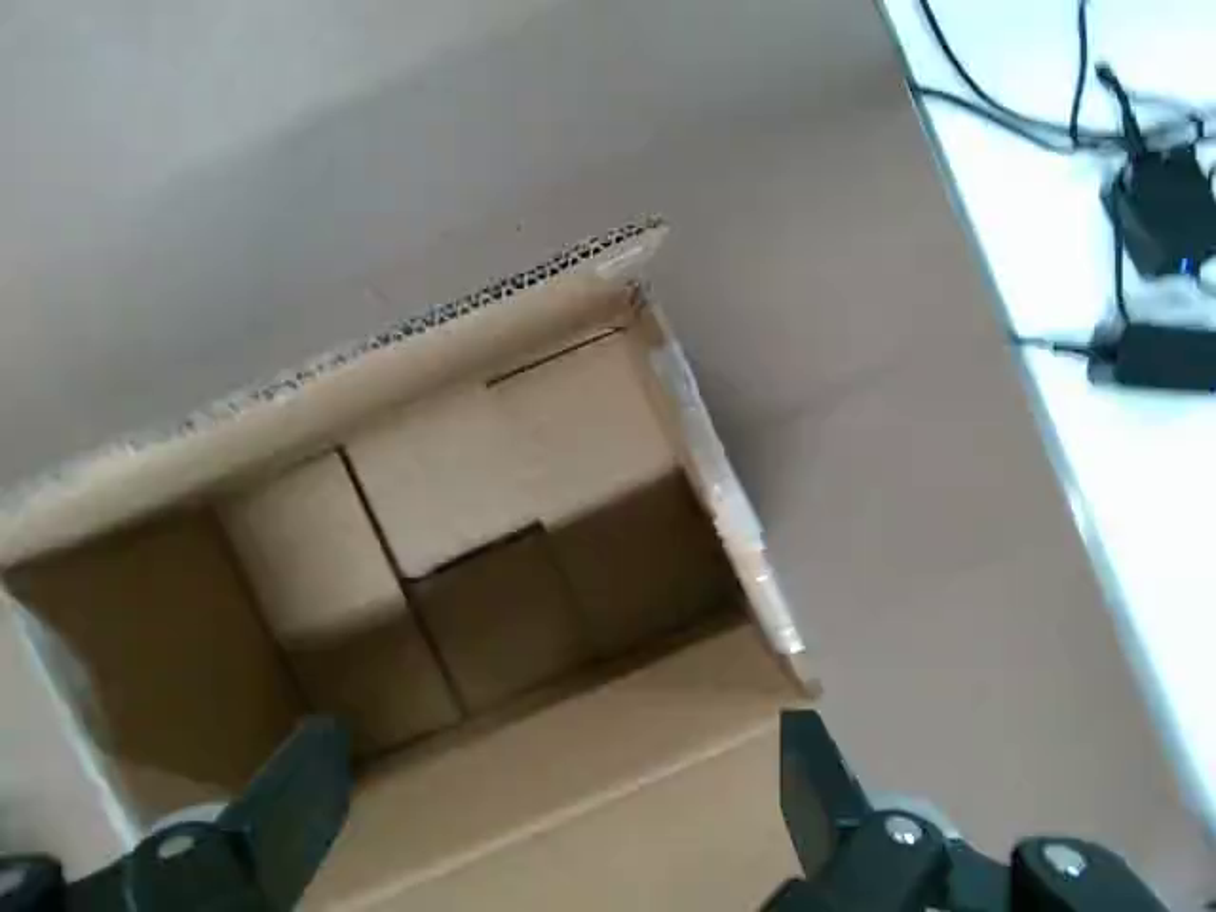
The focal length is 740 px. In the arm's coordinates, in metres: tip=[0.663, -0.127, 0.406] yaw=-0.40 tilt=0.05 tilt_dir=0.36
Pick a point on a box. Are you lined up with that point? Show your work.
Box: at (470, 536)
Spot straight below the gripper: (580, 492)
Error right in the image ≈ -0.081 m
Error up in the image ≈ -0.031 m
Image right, in the arm's axes = (cos(yaw), sin(yaw)) = (cos(-0.40), sin(-0.40)) = (0.921, -0.389)
Image up, in the arm's axes = (-sin(yaw), cos(yaw)) = (0.389, 0.921)
Move = error right × image right + error up × image up = -0.081 × (0.921, -0.389) + (-0.031) × (0.389, 0.921) = (-0.087, 0.003) m
Target = tip + move = (0.663, -0.127) + (-0.087, 0.003) = (0.576, -0.124) m
Distance to move = √((-0.087)² + 0.003²) = 0.087 m
Lined up (within 0.02 m)? 0.087 ≥ 0.02, so no
